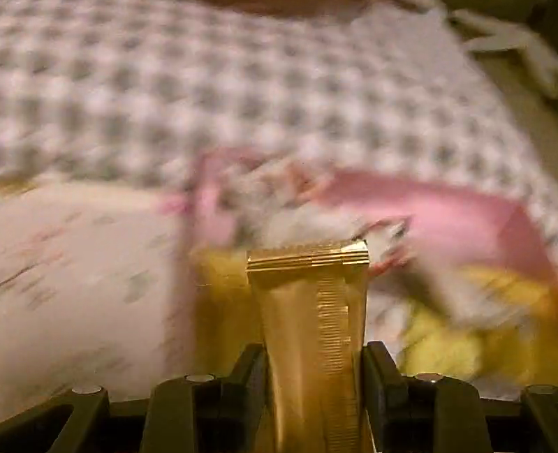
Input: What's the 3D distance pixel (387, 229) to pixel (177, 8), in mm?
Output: I get 259mm.
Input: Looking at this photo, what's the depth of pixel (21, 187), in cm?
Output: Pixel (21, 187) sits about 32.6cm away.
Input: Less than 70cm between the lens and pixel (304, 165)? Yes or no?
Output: yes
